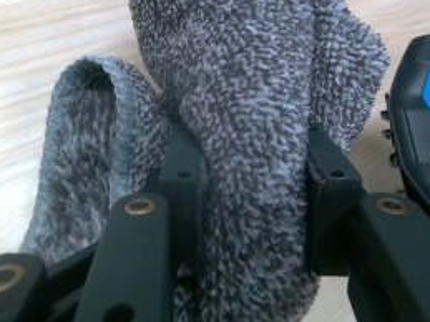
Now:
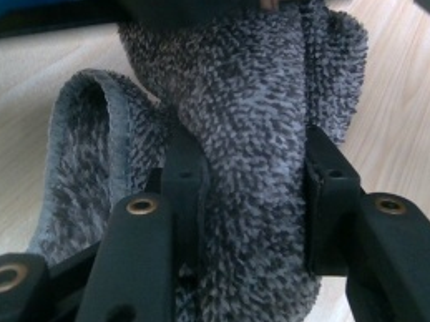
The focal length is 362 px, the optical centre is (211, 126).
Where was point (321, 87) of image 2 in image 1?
moved
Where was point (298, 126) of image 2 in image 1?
moved
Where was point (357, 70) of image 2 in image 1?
moved
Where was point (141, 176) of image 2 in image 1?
moved
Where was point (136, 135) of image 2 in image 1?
moved
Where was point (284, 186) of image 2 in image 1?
moved
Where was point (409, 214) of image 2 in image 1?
on the gripper
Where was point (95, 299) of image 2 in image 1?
on the gripper
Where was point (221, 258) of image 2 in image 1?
moved
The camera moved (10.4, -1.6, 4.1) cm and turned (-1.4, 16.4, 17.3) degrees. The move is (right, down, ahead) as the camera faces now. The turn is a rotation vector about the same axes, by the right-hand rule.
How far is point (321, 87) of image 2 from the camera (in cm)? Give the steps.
Same point in image 1: it moved, so can't triangulate
Depth: about 9.1 cm
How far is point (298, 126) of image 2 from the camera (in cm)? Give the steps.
Same point in image 1: it moved, so can't triangulate
Depth: about 7.6 cm
